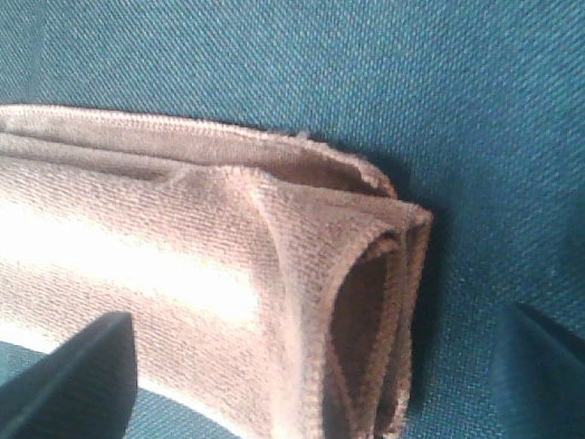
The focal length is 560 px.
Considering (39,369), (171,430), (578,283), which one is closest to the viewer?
(39,369)

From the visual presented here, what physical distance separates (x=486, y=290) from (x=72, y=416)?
106mm

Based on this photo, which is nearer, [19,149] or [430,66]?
[430,66]

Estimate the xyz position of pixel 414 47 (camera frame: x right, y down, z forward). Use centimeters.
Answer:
(3.4, -4.8, 15.5)

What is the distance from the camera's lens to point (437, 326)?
15.7cm

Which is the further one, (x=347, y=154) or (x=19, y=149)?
(x=19, y=149)

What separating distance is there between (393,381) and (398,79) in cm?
8.4

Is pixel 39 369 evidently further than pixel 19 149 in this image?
No

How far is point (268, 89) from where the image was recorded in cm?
17.6

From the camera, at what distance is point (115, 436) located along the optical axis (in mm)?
111

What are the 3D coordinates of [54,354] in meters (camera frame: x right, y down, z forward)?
(-0.040, 0.023, 0.098)

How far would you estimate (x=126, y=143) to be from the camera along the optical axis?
0.197 meters

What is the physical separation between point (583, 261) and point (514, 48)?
2.27 inches

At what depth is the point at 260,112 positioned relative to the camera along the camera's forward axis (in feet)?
0.584

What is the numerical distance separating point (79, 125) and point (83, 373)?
0.435 feet

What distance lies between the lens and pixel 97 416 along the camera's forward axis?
102mm

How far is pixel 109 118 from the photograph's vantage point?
20.1cm

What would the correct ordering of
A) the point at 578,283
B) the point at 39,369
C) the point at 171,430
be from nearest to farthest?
the point at 39,369 → the point at 578,283 → the point at 171,430

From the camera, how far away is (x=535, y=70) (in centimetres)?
14.3

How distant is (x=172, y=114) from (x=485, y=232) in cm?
11.0

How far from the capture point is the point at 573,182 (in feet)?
0.458

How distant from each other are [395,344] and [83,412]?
0.083 m

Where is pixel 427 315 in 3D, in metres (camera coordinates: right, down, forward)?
(0.038, 0.027, 0.158)
